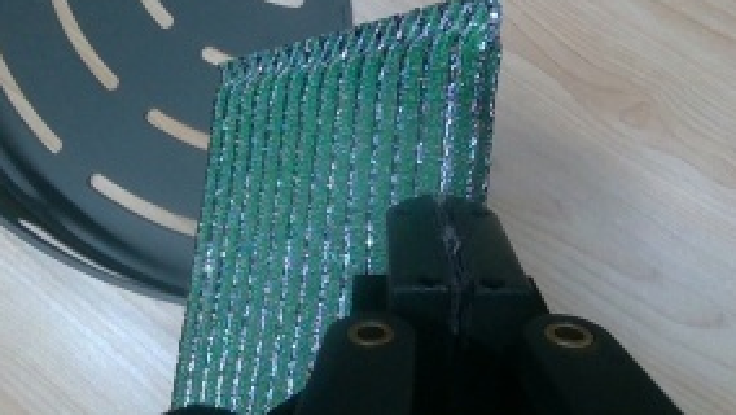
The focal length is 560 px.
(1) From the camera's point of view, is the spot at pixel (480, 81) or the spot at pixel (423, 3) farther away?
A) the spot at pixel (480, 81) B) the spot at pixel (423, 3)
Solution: B)
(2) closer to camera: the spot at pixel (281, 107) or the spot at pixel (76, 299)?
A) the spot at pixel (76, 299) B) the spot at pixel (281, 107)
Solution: B)
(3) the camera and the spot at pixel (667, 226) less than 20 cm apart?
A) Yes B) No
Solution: B)
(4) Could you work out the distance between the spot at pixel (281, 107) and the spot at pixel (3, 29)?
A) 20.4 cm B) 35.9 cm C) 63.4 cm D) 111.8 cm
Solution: A)
